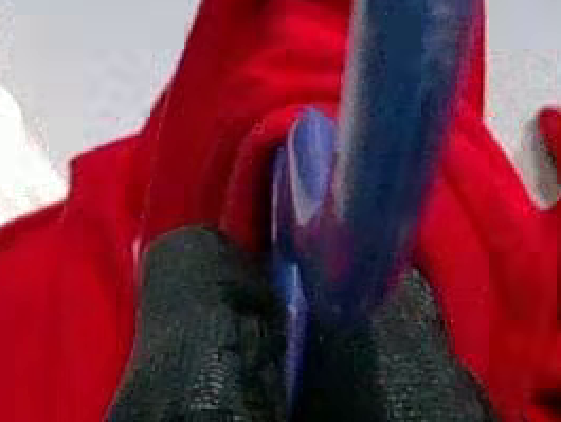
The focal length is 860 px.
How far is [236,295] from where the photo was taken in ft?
0.238

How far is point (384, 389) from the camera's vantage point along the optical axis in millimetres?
65

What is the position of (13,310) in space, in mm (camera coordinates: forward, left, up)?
(283, 90, -34)

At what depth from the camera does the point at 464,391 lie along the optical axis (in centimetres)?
6.6

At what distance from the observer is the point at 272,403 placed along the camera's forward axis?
0.063 meters

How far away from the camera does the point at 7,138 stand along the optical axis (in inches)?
14.36

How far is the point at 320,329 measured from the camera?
72 mm

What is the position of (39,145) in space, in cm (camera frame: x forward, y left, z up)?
(37.0, 10.6, 2.9)

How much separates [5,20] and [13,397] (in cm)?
28.4

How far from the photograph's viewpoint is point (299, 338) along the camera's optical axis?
2.84 inches

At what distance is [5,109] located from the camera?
1.251ft

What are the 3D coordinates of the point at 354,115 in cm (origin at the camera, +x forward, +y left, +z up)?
(5.6, -0.5, 0.6)

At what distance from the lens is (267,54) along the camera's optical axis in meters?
0.131
